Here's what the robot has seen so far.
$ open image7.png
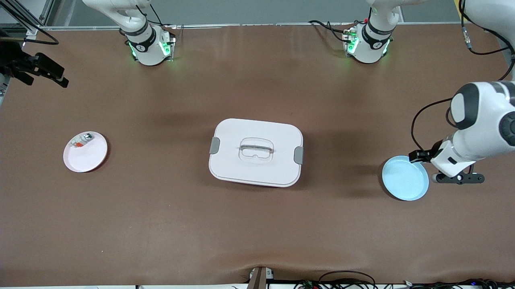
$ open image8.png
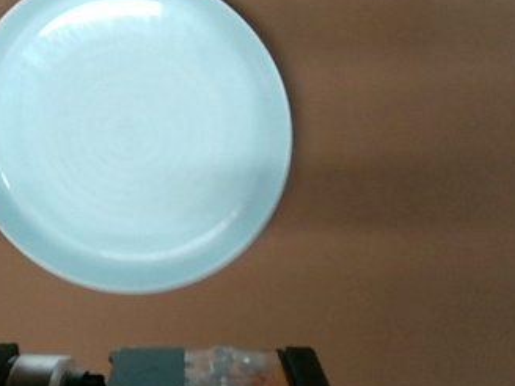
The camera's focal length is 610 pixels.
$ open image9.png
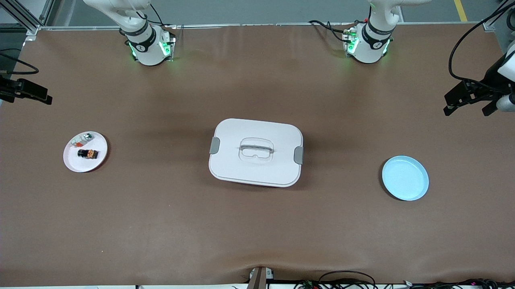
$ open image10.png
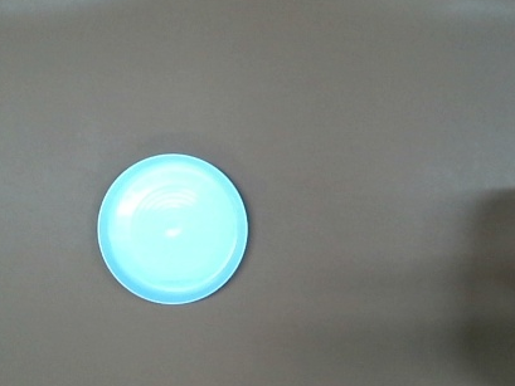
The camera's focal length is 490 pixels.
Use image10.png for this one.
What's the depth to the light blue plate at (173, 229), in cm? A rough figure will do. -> The estimated depth of the light blue plate at (173, 229) from the camera is 61 centimetres.
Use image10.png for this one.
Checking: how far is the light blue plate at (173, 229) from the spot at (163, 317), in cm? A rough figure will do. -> The distance of the light blue plate at (173, 229) from the spot at (163, 317) is about 11 centimetres.
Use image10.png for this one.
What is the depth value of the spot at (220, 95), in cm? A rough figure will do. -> The spot at (220, 95) lies at roughly 63 centimetres from the camera.
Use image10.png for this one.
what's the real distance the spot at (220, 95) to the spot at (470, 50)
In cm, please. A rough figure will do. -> The spot at (220, 95) and the spot at (470, 50) are 32 centimetres apart.
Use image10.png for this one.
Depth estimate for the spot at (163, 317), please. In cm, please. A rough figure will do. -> The camera sees the spot at (163, 317) at a depth of 61 centimetres.
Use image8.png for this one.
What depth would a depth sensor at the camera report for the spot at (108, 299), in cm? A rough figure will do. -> Relative to the camera, the spot at (108, 299) sits at a depth of 38 centimetres.
